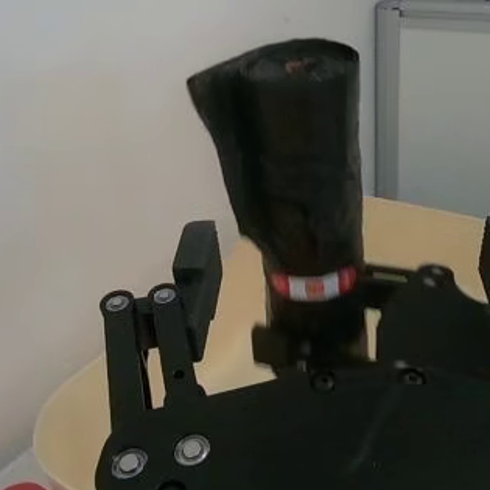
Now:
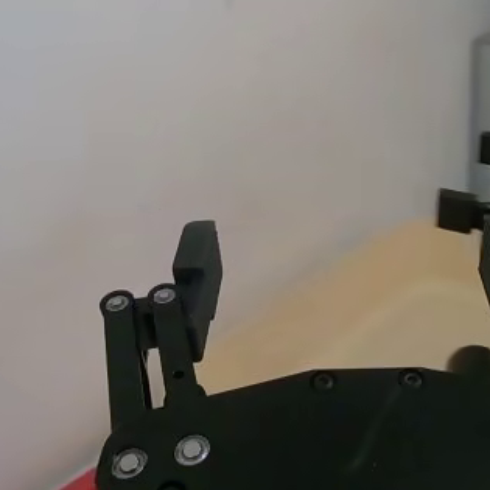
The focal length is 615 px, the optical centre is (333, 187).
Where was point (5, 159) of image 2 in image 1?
out of view
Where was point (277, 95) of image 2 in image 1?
[160, 61]
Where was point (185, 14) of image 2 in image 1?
out of view
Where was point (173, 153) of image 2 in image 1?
[33, 130]
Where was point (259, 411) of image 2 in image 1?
on the gripper
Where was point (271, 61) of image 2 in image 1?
[151, 22]
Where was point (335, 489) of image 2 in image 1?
on the gripper
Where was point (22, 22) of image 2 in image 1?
out of view
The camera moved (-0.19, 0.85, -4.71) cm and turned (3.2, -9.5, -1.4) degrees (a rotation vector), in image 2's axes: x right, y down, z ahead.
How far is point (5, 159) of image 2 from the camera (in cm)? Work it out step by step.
Match in image 1: out of view, so can't triangulate
Estimated depth: about 35.5 cm
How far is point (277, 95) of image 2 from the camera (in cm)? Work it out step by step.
Match in image 1: (160, 61)
Lens distortion: small
Without the rotation = (160, 61) rotated by (-3.2, 9.5, 1.4) degrees = (270, 97)
Disparity in x = 270 - 277 = -7 px, too small to triangulate
Estimated depth: about 51.8 cm
